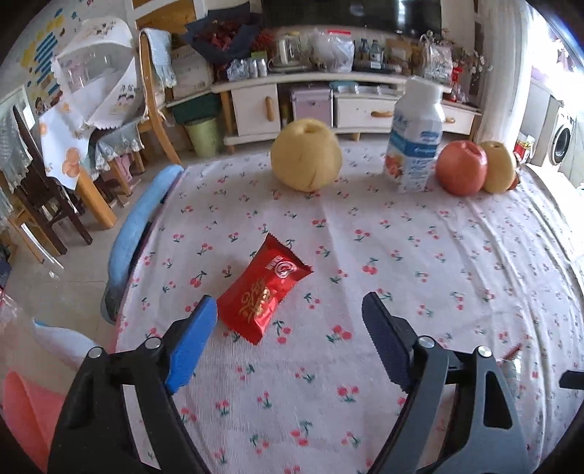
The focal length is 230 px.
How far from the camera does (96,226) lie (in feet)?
3.258

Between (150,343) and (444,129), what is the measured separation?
1720mm

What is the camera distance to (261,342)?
0.484 feet

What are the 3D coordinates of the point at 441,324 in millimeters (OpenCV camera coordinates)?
(121, 68, 137)

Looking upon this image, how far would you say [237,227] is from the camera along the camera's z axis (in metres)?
0.224

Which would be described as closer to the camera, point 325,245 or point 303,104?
point 325,245

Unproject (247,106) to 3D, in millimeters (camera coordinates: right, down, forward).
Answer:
(-218, -698, 1028)

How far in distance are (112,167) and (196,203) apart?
1256 mm

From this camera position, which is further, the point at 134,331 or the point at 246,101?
the point at 246,101

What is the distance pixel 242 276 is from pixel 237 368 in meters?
0.070

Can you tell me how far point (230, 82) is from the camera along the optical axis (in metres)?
0.909

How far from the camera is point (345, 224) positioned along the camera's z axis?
8.49 inches

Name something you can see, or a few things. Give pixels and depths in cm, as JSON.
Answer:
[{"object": "small red foil packet", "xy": [264, 292], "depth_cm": 15.1}]

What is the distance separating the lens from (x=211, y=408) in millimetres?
114

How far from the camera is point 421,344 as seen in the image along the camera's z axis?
6.5 centimetres

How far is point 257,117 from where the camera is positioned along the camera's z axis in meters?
1.082

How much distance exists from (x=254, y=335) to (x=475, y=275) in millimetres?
206

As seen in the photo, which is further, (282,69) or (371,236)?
(282,69)
